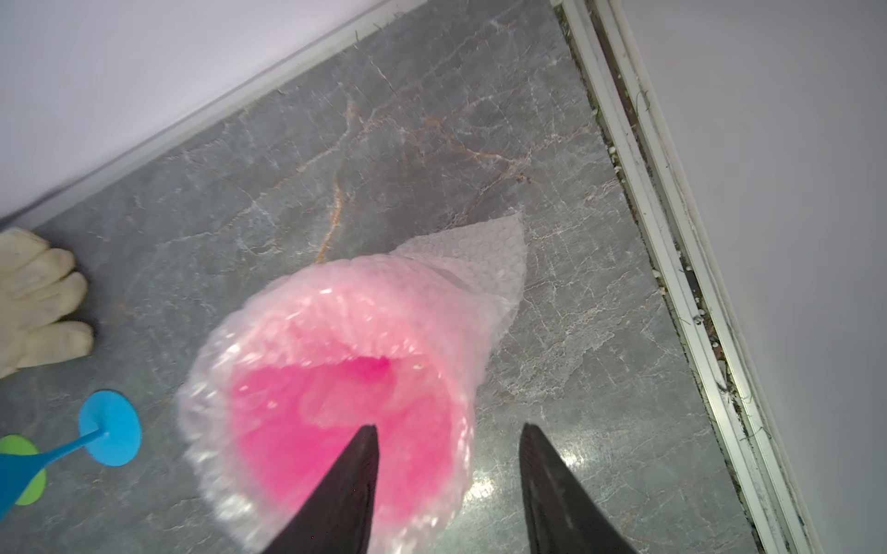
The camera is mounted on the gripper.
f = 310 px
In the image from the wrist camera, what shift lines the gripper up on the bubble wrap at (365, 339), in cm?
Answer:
Approximately 2.8 cm to the left and 2.1 cm up.
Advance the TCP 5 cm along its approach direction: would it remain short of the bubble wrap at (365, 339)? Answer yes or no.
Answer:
no
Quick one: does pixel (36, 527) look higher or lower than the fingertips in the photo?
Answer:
Pixel (36, 527) is lower in the photo.
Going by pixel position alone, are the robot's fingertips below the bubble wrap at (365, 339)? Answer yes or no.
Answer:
Yes.
